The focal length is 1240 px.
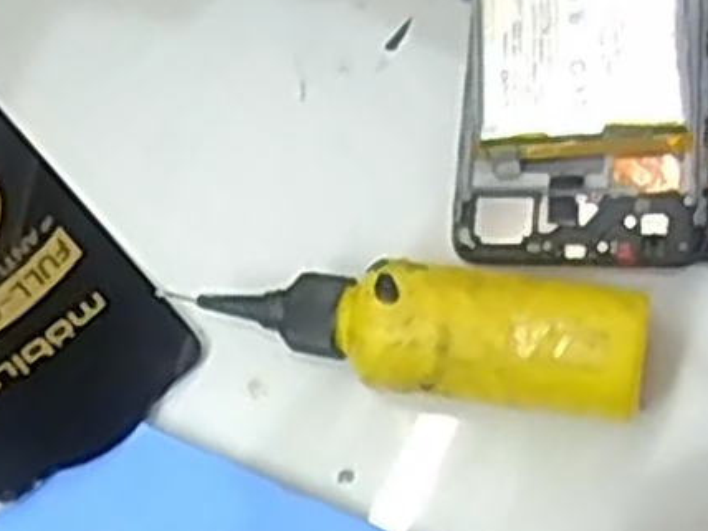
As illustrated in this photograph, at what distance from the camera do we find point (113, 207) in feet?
1.292

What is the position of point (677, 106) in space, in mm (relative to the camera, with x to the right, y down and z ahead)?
(93, -46, 349)

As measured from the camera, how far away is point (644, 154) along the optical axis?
0.353 metres

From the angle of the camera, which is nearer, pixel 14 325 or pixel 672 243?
pixel 672 243

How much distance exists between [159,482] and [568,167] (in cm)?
14.2

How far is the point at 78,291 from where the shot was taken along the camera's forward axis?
15.17 inches

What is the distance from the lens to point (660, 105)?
0.350 m

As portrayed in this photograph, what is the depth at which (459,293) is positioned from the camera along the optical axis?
328mm

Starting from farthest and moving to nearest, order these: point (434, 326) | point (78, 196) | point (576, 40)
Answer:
point (78, 196) → point (576, 40) → point (434, 326)

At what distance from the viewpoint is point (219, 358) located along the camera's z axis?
1.220 ft

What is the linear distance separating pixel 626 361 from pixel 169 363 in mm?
132

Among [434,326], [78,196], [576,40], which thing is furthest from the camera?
[78,196]

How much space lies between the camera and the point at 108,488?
358 mm

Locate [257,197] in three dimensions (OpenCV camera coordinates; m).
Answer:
(-0.028, -0.021, 0.384)

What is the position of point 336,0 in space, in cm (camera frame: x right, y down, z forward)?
(-0.5, -8.4, 39.7)

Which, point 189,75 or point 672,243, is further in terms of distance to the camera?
point 189,75

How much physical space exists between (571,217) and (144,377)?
5.06 inches

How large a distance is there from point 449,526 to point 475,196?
0.093 m

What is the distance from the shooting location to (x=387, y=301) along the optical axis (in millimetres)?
332

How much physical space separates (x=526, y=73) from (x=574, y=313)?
0.270 ft

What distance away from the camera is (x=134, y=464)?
360 mm

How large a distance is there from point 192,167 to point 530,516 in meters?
0.146

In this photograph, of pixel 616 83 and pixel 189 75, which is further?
pixel 189 75
